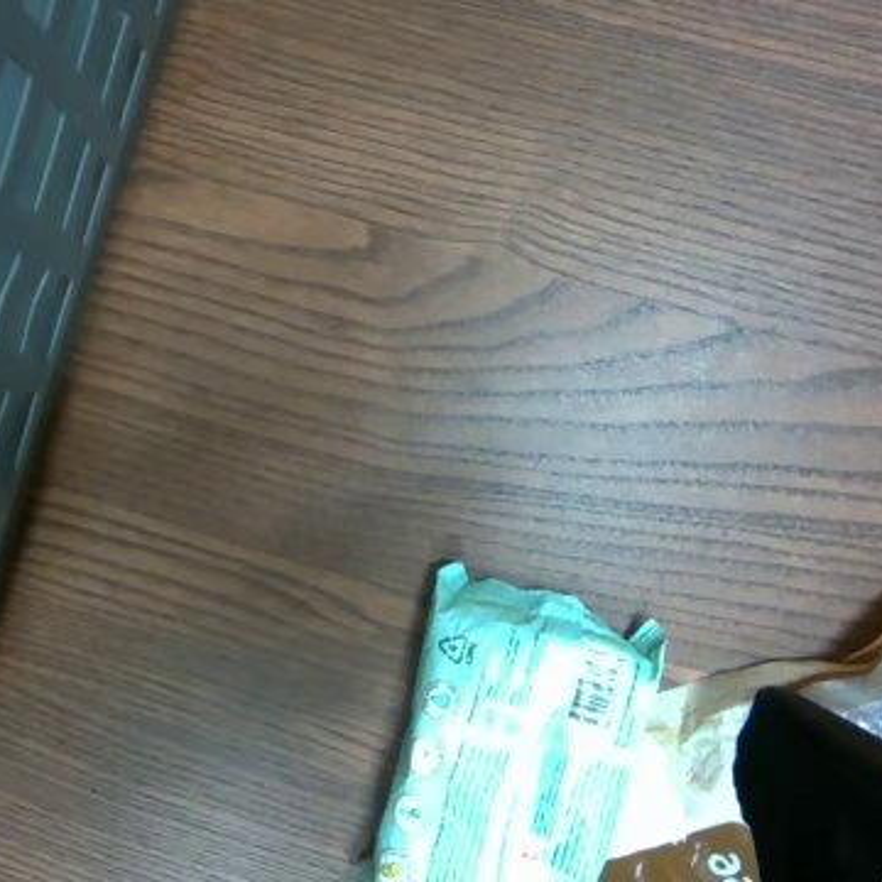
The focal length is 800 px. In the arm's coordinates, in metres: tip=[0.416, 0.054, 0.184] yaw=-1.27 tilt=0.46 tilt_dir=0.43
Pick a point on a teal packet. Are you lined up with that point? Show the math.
Teal packet: pixel (535, 687)
Going straight down, the gripper lands at: (376, 539)
Gap right in the picture ~ 0.052 m
Gap up in the picture ~ -0.045 m
Picture right, in the arm's axes = (cos(yaw), sin(yaw)) = (cos(-1.27), sin(-1.27)) = (0.296, -0.955)
Picture up, in the arm's axes = (-sin(yaw), cos(yaw)) = (0.955, 0.296)
Move = gap right * picture right + gap up * picture up = 0.052 * (0.296, -0.955) + (-0.045) * (0.955, 0.296) = (-0.028, -0.063) m
Target = tip + move = (0.416, 0.054) + (-0.028, -0.063) = (0.388, -0.009) m
Distance to move = sqrt((-0.028)**2 + (-0.063)**2) = 0.069 m
Lined up (within 0.02 m)? 0.069 >= 0.02, so no
